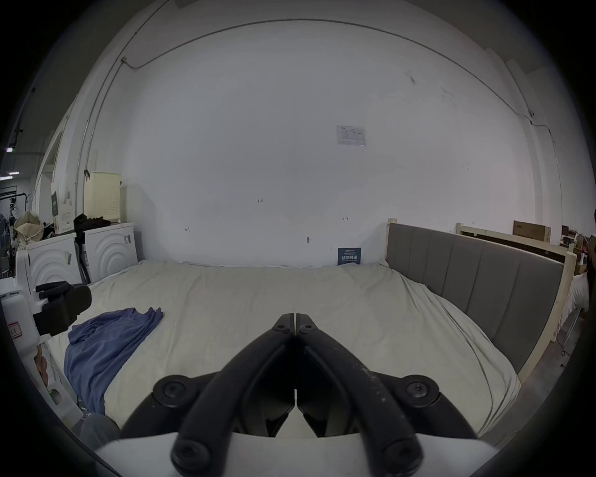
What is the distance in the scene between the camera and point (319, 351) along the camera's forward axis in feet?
0.22

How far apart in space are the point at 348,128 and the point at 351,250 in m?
0.93

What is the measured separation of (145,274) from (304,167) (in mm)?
1324

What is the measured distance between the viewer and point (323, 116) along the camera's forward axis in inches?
43.99

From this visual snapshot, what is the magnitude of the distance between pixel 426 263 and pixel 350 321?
1.584ft

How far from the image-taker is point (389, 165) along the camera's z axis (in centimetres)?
116.6

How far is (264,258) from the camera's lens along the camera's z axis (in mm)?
1288

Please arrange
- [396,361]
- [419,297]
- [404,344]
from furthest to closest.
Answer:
[419,297], [404,344], [396,361]

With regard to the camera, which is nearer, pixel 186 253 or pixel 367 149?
pixel 367 149

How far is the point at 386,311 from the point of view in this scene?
22.74 inches

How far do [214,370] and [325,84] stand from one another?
1.80 metres

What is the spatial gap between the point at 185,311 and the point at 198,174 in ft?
3.53

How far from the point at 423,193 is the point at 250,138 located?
1.45 metres

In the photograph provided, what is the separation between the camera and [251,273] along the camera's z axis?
105.7cm

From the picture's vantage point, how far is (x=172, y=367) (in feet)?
0.99

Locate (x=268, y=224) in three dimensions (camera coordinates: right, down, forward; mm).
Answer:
(-213, -106, 1254)

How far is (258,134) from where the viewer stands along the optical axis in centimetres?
115.1

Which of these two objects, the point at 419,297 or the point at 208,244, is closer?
the point at 419,297

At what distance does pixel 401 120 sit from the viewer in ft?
3.58

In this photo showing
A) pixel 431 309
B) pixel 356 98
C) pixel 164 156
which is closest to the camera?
pixel 431 309

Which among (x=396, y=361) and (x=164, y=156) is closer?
(x=396, y=361)

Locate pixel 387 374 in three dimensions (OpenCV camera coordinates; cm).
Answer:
(22.2, 33.6, 31.7)

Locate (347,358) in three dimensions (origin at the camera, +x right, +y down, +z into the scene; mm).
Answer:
(21, 50, 61)
